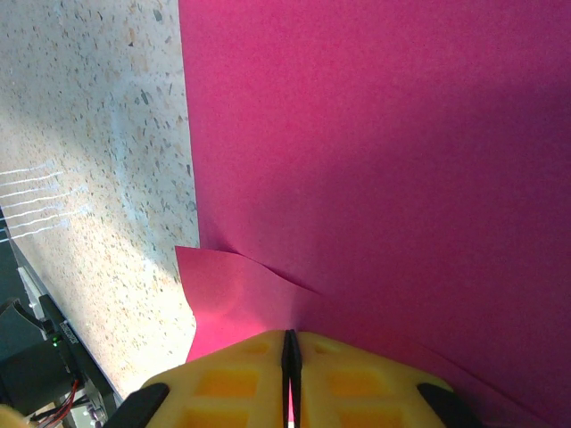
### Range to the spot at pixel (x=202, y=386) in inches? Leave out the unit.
2.5

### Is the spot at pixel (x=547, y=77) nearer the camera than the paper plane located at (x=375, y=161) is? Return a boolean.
True

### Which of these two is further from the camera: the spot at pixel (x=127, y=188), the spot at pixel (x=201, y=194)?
spot at pixel (x=127, y=188)

